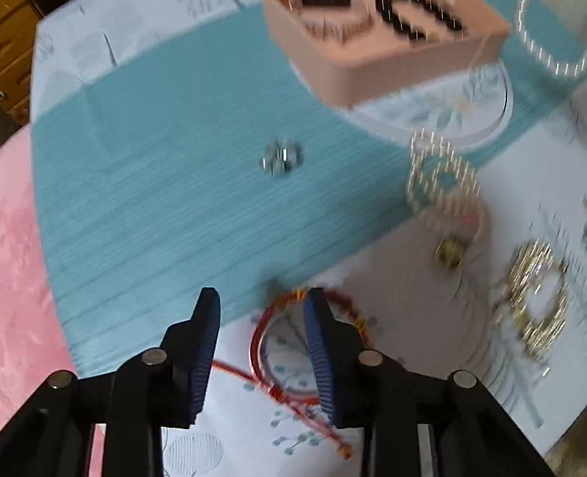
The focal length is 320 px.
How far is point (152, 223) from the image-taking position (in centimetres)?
17.9

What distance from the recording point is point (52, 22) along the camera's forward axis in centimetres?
24.3

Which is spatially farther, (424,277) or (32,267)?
(32,267)

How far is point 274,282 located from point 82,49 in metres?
0.292

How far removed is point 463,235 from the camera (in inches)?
6.97

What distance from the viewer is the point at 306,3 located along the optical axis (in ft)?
0.718

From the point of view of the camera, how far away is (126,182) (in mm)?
186

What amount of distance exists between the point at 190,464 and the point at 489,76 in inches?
14.18

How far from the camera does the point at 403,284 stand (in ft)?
0.560

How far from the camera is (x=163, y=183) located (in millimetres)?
185

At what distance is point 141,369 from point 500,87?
30.7 centimetres

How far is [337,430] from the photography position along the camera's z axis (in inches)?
5.91

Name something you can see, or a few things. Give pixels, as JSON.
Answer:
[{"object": "red string bracelet", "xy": [295, 351]}]

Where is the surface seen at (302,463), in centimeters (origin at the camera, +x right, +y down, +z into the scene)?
(0.9, 12.5, 14.5)

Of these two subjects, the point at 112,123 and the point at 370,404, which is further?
the point at 112,123

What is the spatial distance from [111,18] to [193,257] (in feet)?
0.924

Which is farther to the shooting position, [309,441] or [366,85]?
[366,85]

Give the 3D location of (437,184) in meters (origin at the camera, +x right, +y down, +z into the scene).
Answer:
(0.092, -0.032, 0.185)
